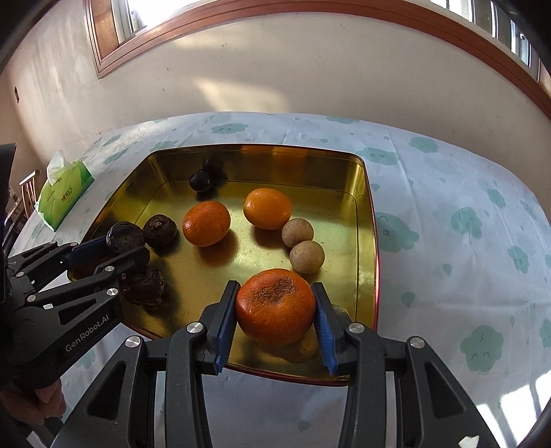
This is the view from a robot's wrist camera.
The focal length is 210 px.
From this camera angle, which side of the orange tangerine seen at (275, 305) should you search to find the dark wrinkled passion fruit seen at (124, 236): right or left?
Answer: left
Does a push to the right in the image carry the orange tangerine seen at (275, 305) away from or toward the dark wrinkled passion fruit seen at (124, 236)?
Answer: away from
